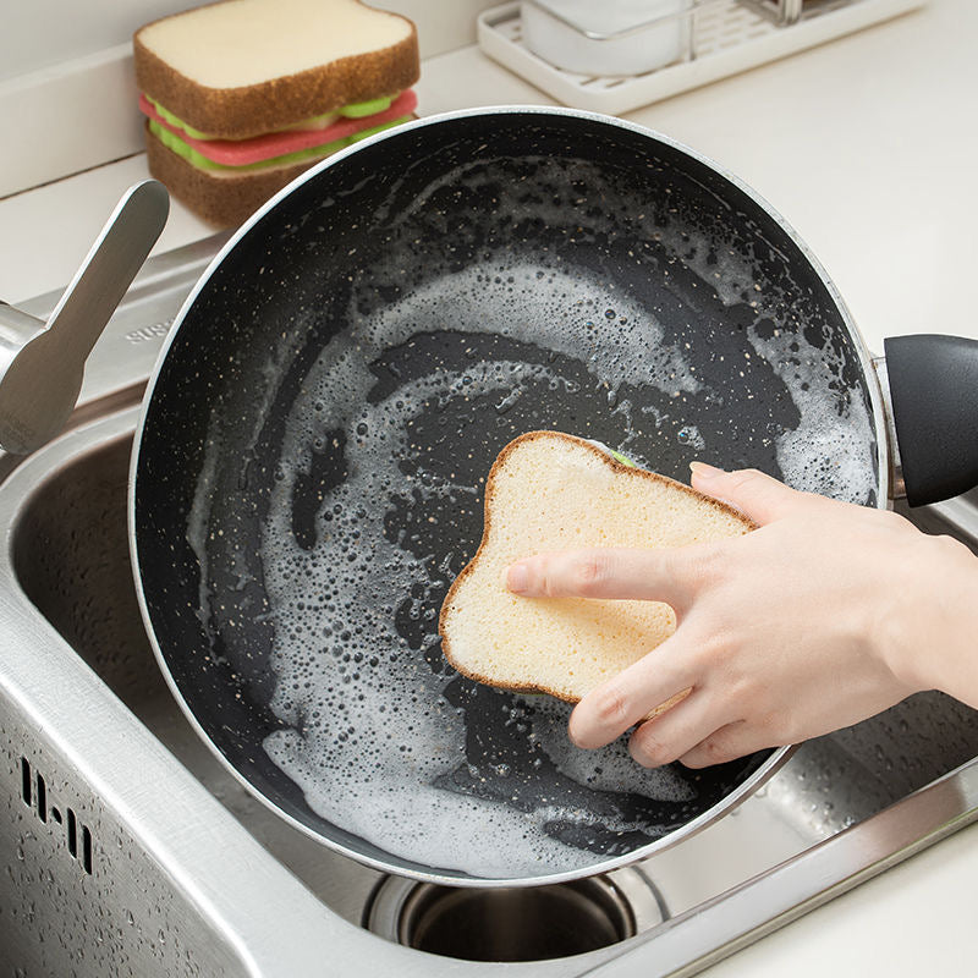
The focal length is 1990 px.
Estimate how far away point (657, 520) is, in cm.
74.9
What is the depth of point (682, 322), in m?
0.823
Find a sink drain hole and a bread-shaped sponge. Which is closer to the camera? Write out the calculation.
Sink drain hole: at (510, 918), depth ~ 84.8 cm
Bread-shaped sponge: at (566, 520), depth ~ 75.8 cm
Compare the depths: 75.8 < 84.8
Answer: bread-shaped sponge
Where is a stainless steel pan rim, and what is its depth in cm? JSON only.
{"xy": [732, 796], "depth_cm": 69.5}
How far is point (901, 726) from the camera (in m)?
0.861
